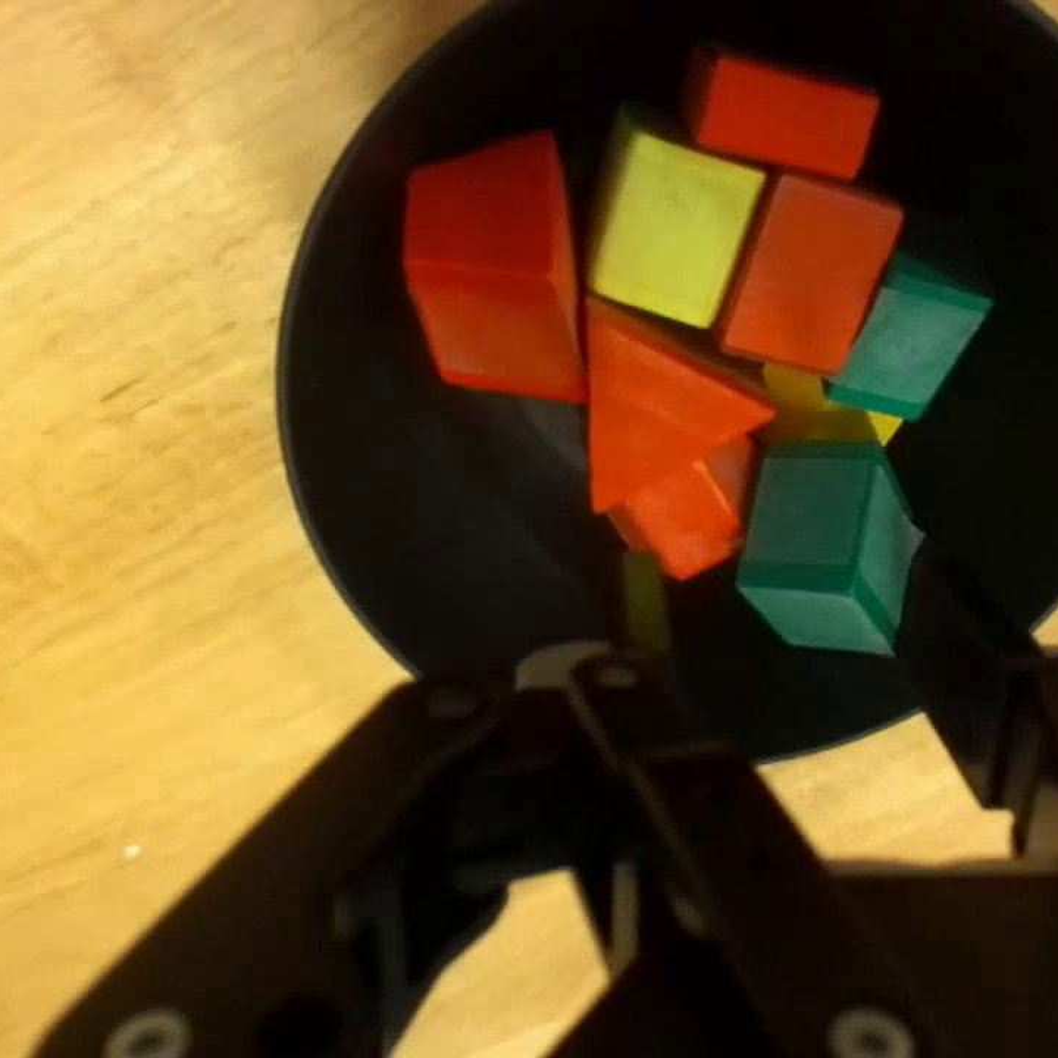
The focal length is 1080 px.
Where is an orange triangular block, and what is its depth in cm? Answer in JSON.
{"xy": [664, 404], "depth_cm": 22.6}
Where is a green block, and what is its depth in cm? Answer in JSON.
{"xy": [826, 544], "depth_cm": 22.4}
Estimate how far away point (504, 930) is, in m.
0.369
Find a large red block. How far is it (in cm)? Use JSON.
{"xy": [495, 265], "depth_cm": 20.2}
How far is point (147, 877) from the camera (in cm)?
34.3
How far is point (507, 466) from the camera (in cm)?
26.3
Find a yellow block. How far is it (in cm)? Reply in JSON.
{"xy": [676, 227], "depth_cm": 20.7}
